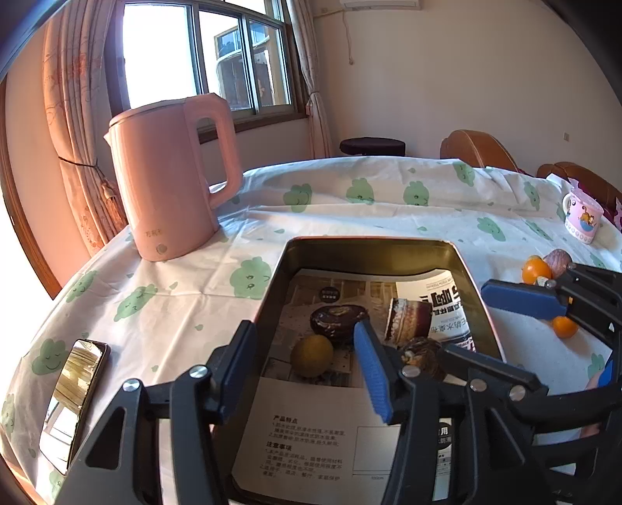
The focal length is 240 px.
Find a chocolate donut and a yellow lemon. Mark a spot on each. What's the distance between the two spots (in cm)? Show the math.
Chocolate donut: pixel (337, 323), depth: about 15.2 cm
Yellow lemon: pixel (312, 356), depth: about 13.8 cm
Gap in the image plane: about 2.4 cm
Depth gap = 15.2 - 13.8 = 1.4 cm
Distance = sqrt(gap in the image plane^2 + depth gap^2) = sqrt(2.4^2 + 1.4^2) = 2.8 cm
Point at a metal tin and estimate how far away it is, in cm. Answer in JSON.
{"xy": [463, 264], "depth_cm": 15.7}
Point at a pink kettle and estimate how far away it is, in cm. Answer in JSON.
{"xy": [171, 179], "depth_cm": 25.7}
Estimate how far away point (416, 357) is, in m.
0.121
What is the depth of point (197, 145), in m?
0.273
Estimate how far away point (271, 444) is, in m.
0.112
